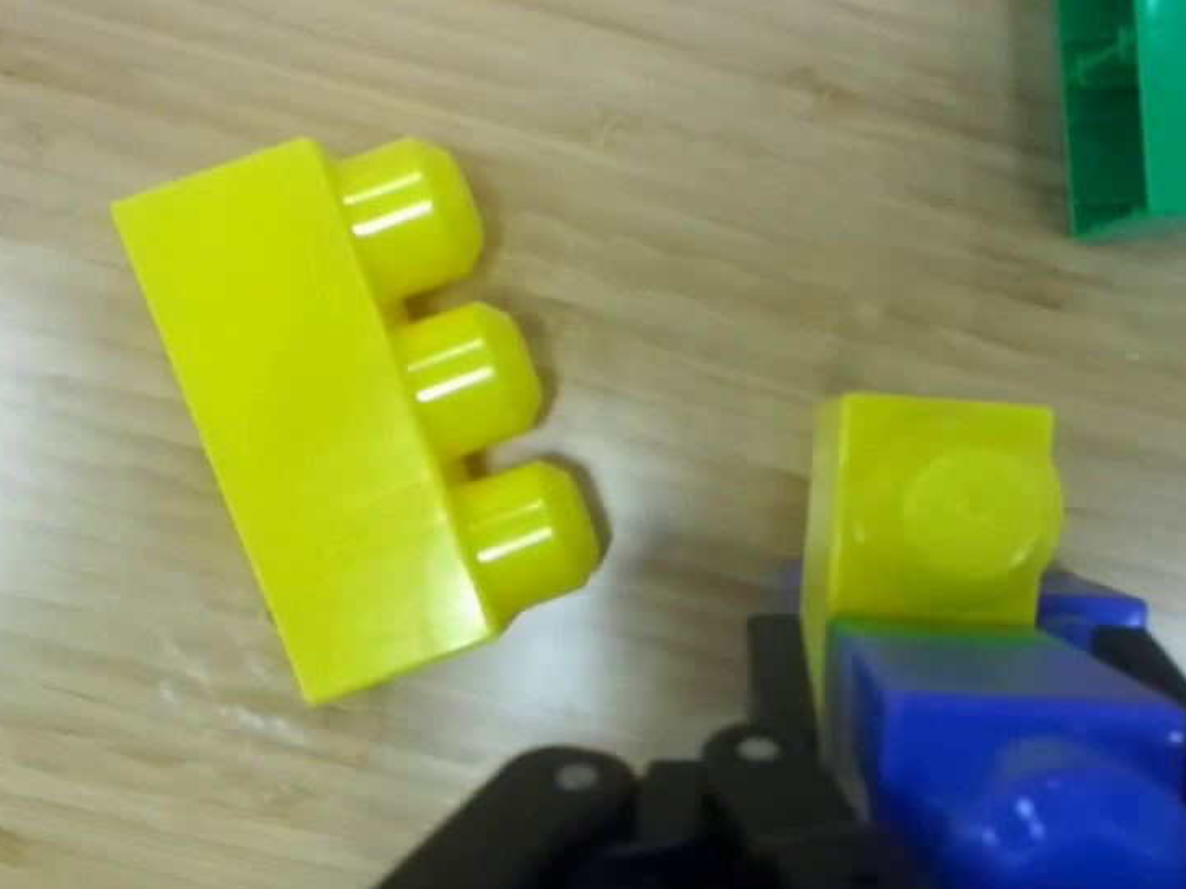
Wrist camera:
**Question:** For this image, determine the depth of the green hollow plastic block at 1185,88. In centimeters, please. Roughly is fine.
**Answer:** It's about 21 cm away.

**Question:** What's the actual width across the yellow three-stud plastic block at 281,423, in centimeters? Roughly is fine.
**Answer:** About 6 cm.

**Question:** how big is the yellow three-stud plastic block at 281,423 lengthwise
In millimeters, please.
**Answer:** About 95 mm, I think.

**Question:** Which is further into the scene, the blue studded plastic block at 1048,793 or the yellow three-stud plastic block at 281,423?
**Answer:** The yellow three-stud plastic block is the farther one.

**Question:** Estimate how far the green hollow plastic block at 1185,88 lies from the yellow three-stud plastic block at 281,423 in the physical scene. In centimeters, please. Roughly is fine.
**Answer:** That's roughly 17 cm.

